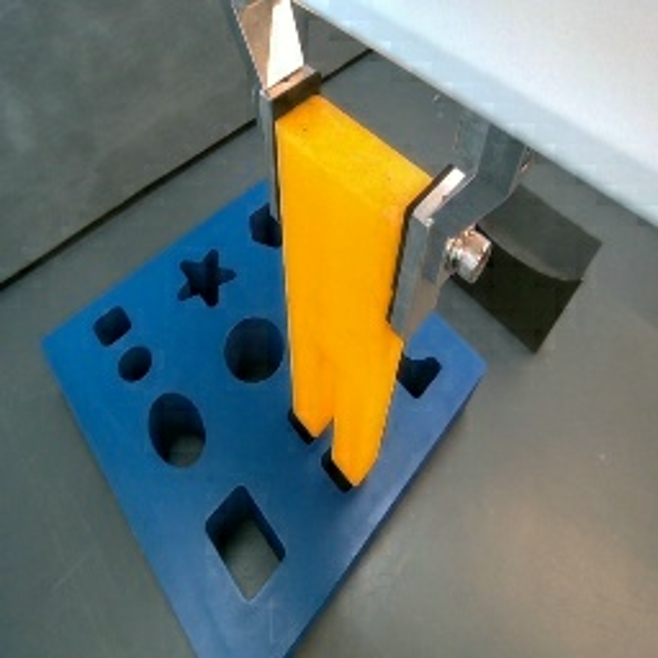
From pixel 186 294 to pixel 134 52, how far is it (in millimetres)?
227

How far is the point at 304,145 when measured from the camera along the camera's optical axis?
0.128 metres

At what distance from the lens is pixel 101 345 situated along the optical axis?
278 millimetres

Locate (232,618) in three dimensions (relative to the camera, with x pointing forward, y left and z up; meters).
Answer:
(0.209, 0.046, -0.112)

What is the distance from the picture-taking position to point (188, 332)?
286 millimetres

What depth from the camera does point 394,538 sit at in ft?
0.910

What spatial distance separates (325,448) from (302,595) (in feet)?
0.212

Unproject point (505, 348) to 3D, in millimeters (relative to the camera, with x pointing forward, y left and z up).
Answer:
(355, -163, -11)

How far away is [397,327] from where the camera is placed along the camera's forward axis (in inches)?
5.12

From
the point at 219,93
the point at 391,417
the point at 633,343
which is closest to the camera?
the point at 391,417

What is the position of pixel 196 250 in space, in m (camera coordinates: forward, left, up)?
(0.322, 0.100, 0.049)

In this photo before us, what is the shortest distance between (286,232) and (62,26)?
1.181ft

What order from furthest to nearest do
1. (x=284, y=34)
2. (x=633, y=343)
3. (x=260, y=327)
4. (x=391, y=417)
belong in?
(x=633, y=343)
(x=260, y=327)
(x=391, y=417)
(x=284, y=34)

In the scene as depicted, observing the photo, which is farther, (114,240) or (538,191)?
(538,191)

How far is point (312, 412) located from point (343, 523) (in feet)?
0.173

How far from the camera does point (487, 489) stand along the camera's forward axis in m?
0.296

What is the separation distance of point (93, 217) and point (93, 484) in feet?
0.682

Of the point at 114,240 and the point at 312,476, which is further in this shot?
the point at 114,240

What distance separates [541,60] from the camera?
0.212ft

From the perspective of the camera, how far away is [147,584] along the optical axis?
0.843 ft

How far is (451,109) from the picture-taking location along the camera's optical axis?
0.524 meters

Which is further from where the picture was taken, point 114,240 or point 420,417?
point 114,240

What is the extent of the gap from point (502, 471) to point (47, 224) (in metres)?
0.426
